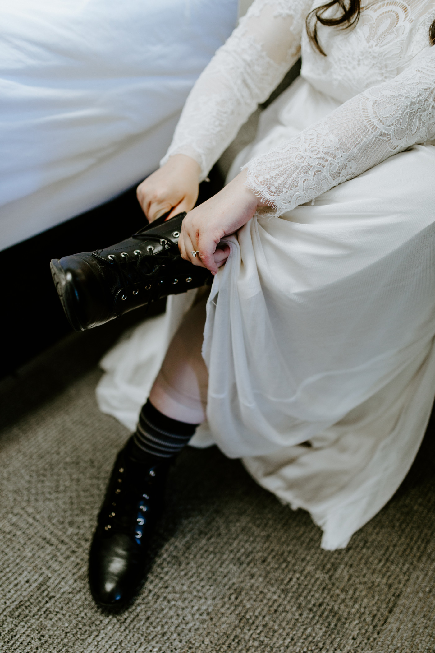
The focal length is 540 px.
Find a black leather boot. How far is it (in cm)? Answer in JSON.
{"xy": [126, 275], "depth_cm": 69.5}
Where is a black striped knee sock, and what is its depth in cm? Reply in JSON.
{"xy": [158, 435], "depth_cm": 81.6}
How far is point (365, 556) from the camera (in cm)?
85.0
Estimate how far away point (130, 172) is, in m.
0.95
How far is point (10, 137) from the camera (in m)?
0.78
